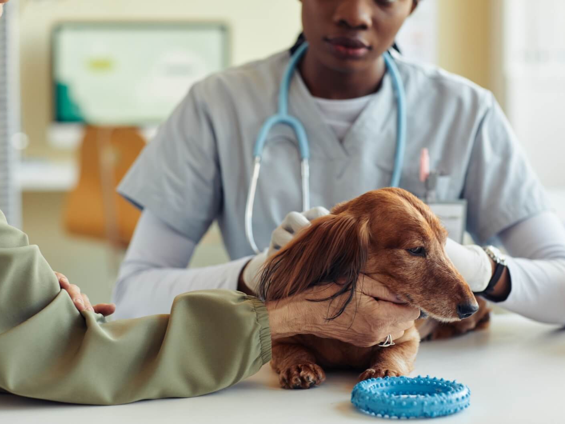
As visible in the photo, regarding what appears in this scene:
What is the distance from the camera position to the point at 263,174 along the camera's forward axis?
1457mm

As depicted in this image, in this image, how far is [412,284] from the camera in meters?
0.88

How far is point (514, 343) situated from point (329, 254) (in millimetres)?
465

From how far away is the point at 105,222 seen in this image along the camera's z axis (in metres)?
3.85

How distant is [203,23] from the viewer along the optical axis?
4.79 meters

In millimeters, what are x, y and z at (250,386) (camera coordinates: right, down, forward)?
(-41, 224, 905)

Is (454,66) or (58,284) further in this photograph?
(454,66)

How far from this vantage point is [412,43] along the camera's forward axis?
16.0 feet

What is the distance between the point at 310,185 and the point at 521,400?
0.70 meters

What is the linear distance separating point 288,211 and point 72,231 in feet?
9.19

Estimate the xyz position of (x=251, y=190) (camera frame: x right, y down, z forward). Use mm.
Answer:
(-61, -43, 1402)

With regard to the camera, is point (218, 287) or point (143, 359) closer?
point (143, 359)

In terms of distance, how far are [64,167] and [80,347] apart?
3.95 meters

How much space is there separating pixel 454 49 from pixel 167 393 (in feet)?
14.7

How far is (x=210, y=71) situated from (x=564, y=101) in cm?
230

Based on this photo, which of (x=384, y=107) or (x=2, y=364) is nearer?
(x=2, y=364)

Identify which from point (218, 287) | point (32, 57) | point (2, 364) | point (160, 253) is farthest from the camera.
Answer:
point (32, 57)

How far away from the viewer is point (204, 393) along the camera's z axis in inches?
33.5

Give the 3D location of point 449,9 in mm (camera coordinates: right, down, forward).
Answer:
(1140, -1382, 4843)

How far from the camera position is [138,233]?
4.73ft

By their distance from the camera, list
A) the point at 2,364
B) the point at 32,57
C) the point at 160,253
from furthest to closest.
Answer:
the point at 32,57 > the point at 160,253 > the point at 2,364

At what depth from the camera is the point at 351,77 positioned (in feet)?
4.87

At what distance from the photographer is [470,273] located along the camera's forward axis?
107cm
